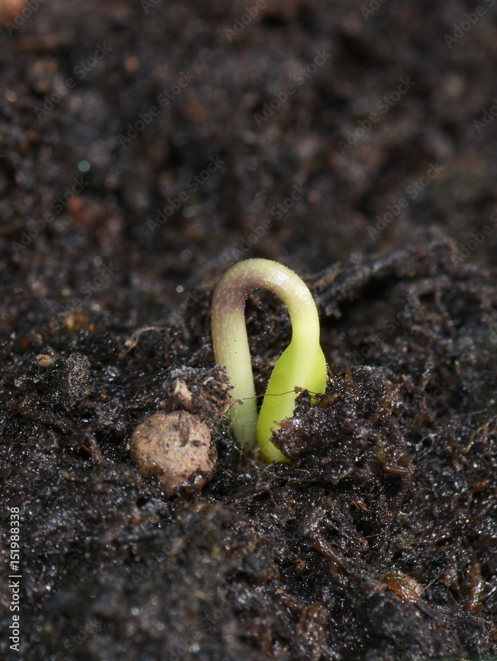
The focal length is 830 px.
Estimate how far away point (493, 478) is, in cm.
4.4
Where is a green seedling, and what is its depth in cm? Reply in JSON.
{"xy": [287, 366], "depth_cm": 4.1}
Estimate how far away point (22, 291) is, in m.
0.057
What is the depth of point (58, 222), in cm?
6.1
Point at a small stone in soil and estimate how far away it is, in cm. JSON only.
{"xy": [174, 449], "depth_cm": 3.9}
